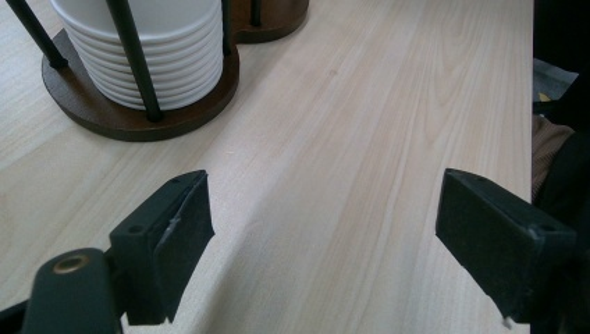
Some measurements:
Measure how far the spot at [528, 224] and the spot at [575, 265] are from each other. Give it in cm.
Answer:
1.1cm
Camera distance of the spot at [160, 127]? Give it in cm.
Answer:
15.8cm
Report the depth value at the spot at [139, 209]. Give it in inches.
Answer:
2.8in
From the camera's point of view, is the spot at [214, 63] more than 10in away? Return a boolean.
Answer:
false
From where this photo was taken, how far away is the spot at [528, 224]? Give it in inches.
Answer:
2.6in
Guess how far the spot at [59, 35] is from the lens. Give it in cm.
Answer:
17.5cm
